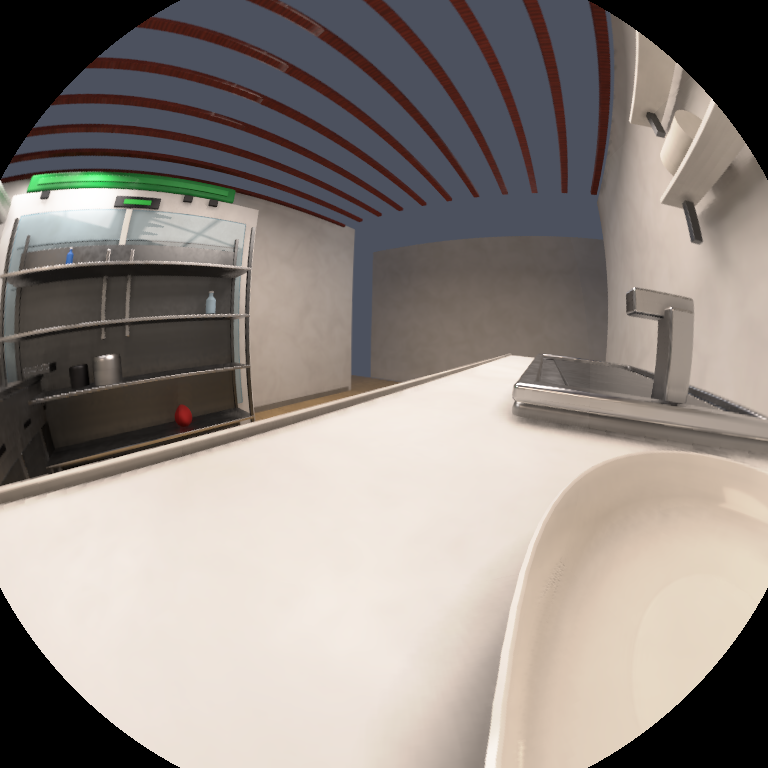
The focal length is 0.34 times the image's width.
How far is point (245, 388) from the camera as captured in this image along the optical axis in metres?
2.687

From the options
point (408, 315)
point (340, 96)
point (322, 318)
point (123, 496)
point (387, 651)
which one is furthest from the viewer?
point (408, 315)

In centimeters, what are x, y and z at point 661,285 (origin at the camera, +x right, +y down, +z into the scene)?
(171.4, -60.8, 87.2)

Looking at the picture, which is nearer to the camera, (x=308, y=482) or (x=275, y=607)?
(x=275, y=607)

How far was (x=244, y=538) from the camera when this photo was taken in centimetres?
12.0

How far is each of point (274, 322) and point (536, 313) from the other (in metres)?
4.206

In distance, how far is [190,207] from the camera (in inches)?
67.08

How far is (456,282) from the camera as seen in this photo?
467.6cm

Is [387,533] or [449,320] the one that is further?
[449,320]

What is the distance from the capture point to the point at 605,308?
3157 mm

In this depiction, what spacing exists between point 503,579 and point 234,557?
0.141 m

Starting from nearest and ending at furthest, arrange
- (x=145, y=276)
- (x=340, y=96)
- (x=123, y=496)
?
(x=123, y=496) < (x=340, y=96) < (x=145, y=276)

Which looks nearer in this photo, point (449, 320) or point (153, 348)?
point (153, 348)

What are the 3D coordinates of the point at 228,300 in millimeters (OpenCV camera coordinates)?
(-1632, -876, 2322)

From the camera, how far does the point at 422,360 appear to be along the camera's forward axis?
5.366 m

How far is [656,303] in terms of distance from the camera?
268 millimetres

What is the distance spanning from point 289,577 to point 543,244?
5185 millimetres

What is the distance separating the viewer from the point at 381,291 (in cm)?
568.9

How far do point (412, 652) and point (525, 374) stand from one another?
45.8 centimetres

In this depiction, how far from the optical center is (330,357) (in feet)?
13.963

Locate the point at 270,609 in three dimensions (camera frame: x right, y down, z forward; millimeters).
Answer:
(-50, 100, 77)

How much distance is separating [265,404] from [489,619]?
366.9 centimetres

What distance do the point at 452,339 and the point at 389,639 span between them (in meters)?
5.121
